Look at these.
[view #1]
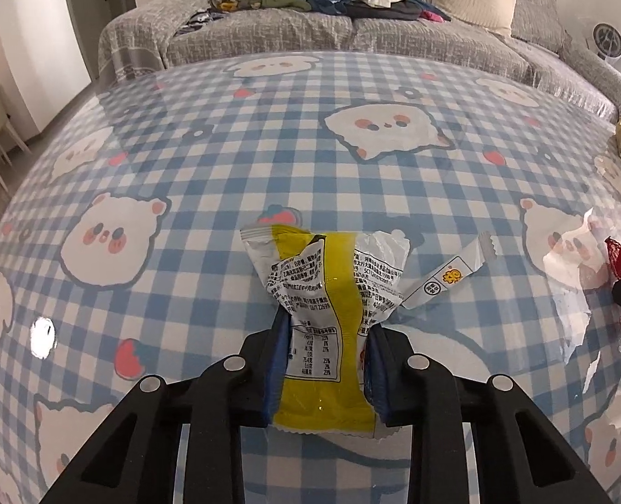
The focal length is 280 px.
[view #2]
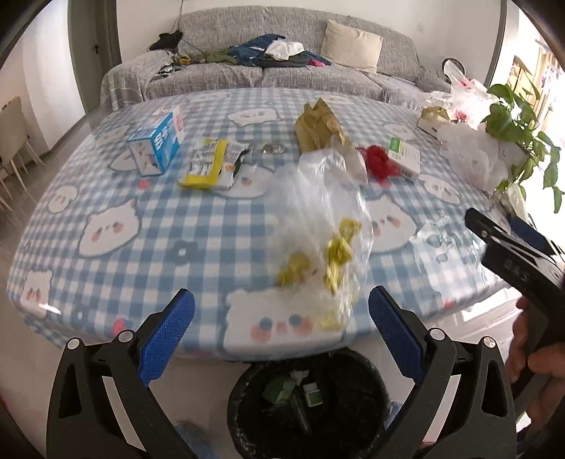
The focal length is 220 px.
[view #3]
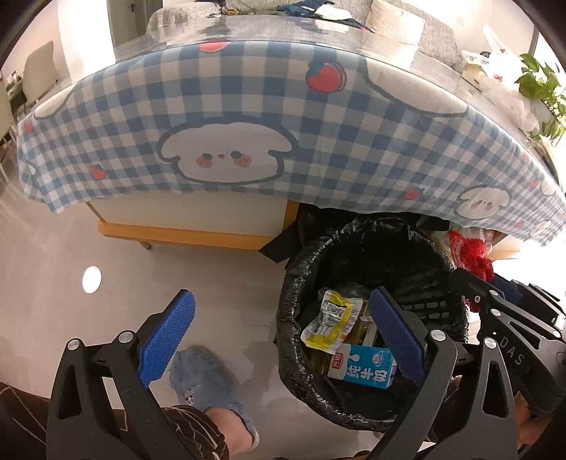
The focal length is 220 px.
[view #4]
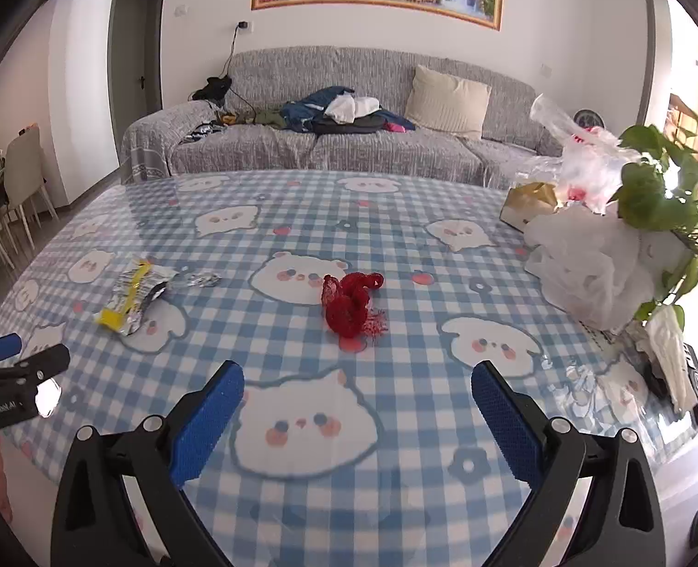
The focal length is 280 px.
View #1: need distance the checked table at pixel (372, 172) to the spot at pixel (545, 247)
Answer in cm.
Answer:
Roughly 13.7 cm.
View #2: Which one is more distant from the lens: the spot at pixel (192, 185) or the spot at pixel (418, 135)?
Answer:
I'd go with the spot at pixel (418, 135).
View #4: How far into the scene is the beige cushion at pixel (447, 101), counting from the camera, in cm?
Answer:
It's about 118.2 cm away.
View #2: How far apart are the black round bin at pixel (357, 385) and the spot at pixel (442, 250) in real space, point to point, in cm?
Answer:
Somewhere around 31.8 cm.
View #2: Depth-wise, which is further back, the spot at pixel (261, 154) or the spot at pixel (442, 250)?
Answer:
Probably the spot at pixel (261, 154).
